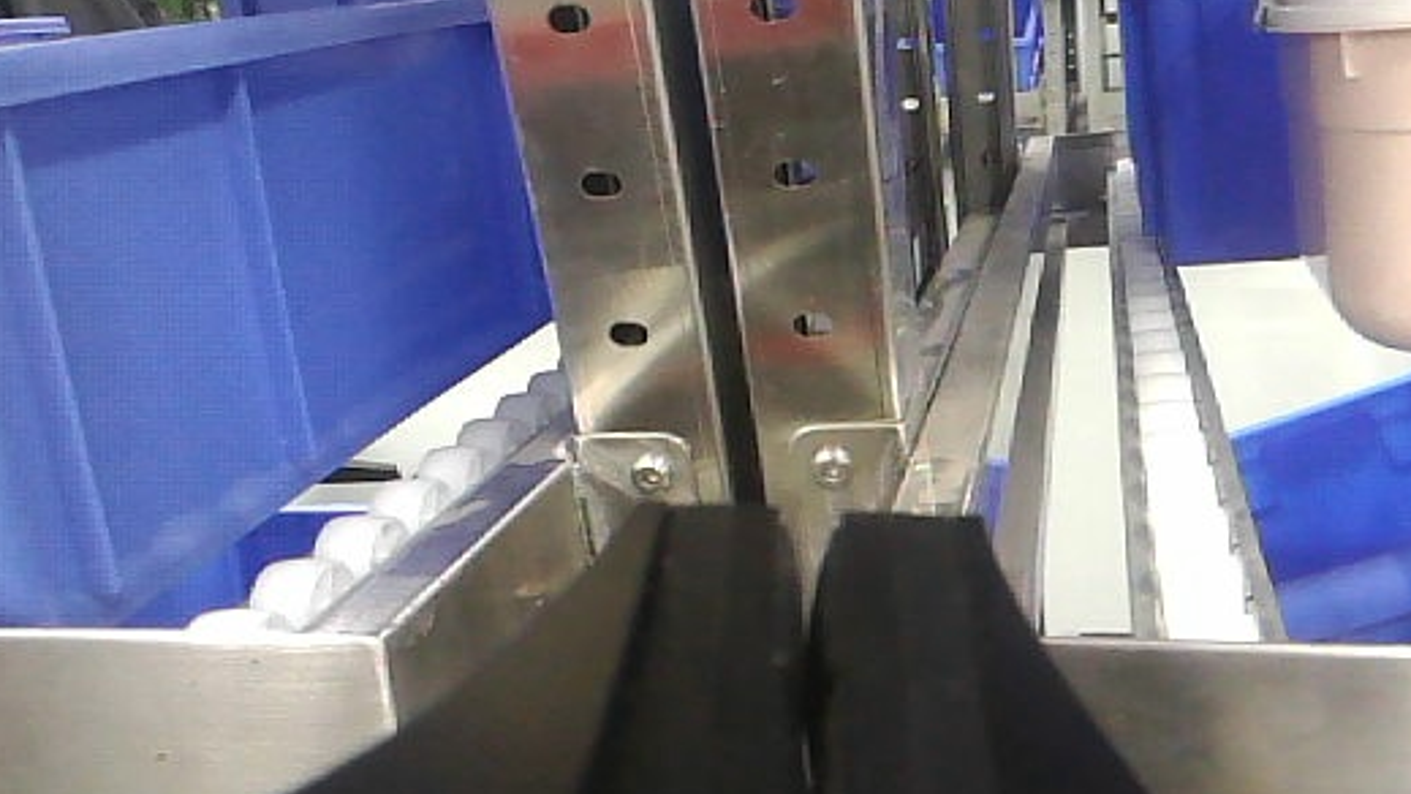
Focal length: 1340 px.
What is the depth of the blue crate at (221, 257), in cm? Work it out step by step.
True size: about 16.9 cm
Opposite edges: (195, 24), (252, 527)
Size in pixels = sqrt((252 - 195)^2 + (527 - 24)^2) = 506 px
Distance = focal length * true size / size in pixels = 1340 * 16.9 / 506 = 44.8 cm
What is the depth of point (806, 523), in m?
0.424
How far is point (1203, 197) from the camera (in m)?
0.740
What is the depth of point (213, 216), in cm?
43.0
